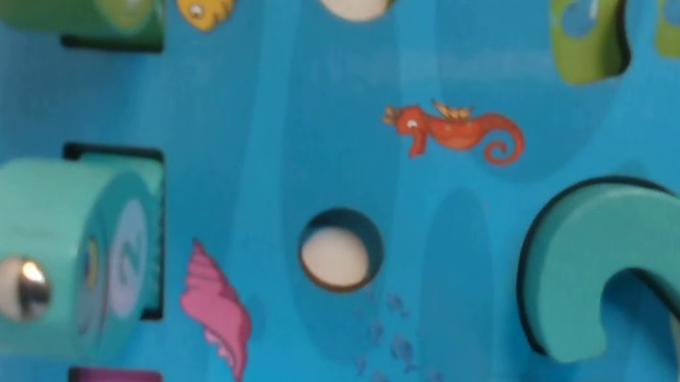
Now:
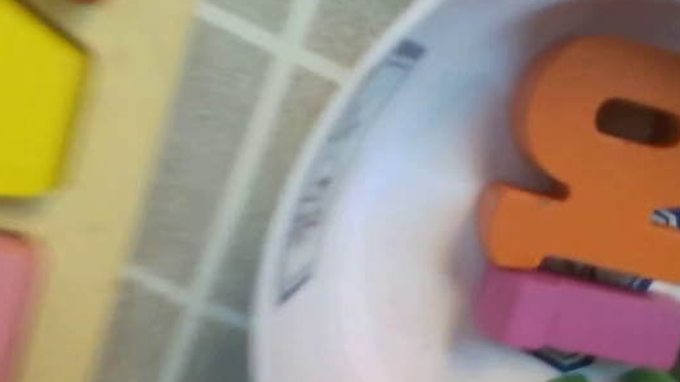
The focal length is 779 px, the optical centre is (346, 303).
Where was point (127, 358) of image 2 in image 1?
out of view
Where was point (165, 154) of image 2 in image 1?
out of view
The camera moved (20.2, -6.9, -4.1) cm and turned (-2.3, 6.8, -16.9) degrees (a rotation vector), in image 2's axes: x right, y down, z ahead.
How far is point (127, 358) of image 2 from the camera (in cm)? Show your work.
Match in image 1: out of view, so can't triangulate
Estimated depth ≈ 14.2 cm
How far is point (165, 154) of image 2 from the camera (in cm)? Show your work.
Match in image 1: out of view, so can't triangulate
Estimated depth ≈ 12.9 cm
